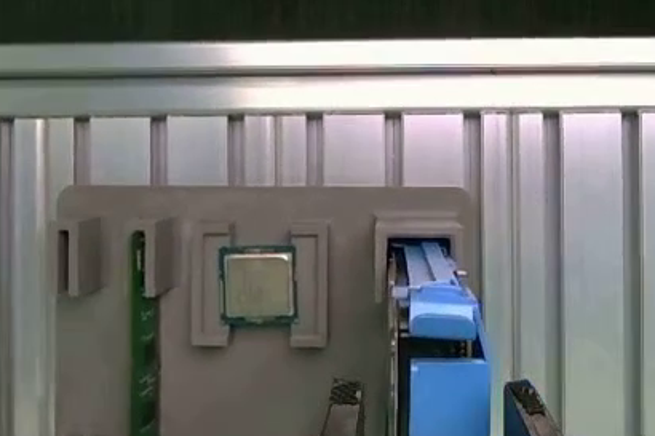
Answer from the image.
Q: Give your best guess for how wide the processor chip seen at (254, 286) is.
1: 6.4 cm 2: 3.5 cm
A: 2
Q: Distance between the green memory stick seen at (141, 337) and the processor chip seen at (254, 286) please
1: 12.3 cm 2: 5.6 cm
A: 2
